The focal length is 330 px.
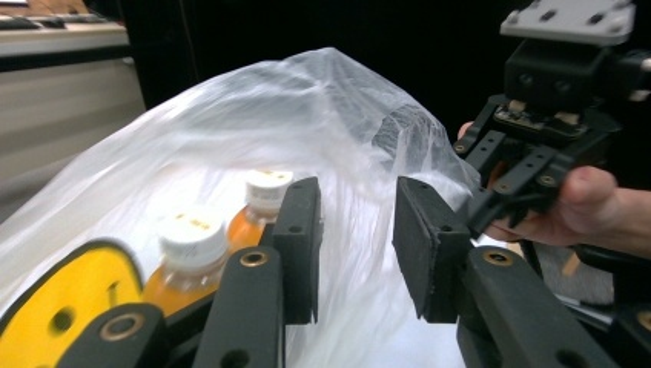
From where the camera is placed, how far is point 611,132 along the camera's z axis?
0.18m

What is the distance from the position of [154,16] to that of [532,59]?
141.2 centimetres

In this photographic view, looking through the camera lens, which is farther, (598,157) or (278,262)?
(598,157)

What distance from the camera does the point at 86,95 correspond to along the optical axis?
4.662 feet

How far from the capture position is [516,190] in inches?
6.61

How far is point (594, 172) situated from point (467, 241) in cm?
15.2

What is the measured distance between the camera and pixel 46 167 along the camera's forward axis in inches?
55.53

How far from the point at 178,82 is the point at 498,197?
1.49m

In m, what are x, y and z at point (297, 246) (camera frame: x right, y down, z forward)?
(-0.006, 0.014, 0.075)

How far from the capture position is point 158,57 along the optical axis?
130.7 centimetres

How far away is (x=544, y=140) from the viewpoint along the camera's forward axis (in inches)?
7.52

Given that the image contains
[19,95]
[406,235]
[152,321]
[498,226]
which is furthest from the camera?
[19,95]

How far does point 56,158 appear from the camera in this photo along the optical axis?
1.39m

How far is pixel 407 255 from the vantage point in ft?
0.30

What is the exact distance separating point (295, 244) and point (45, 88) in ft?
5.46

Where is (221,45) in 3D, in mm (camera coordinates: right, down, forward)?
(-440, -591, 1407)

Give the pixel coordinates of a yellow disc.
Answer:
(62, 295)

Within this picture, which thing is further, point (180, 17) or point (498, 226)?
point (180, 17)
